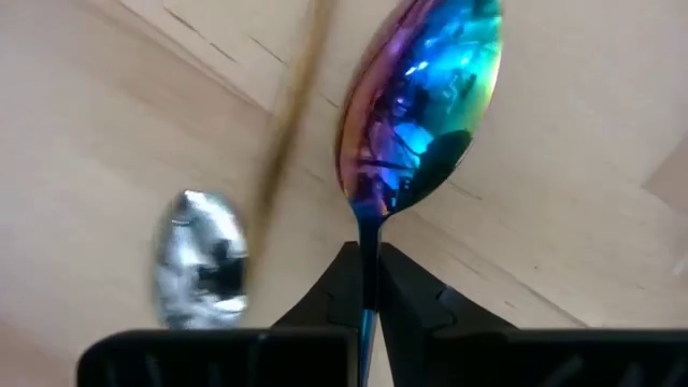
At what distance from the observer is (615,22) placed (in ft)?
0.345

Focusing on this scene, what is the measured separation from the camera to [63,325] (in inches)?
5.44

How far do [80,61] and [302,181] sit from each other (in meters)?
0.088

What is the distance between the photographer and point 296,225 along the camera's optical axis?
12.4 cm

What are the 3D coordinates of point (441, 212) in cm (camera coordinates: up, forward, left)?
(-0.6, 11.9, -3.5)

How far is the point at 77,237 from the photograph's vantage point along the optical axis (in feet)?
0.429

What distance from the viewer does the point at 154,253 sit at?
12.9 centimetres

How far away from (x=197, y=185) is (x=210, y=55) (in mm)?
45

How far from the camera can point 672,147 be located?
0.110 meters

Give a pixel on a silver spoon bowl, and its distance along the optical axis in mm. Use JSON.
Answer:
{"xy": [201, 258], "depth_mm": 127}

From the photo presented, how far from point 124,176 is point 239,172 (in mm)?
43

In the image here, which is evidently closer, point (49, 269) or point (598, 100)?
point (598, 100)

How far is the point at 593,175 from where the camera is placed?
113mm

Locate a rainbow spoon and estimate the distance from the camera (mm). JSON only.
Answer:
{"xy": [426, 97], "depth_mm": 97}

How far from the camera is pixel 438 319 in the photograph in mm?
61

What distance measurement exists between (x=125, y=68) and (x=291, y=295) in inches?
3.89

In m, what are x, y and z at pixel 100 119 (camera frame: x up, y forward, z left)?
(0.027, 0.122, 0.085)

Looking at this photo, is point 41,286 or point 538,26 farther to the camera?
point 41,286

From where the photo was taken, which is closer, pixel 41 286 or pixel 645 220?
pixel 645 220
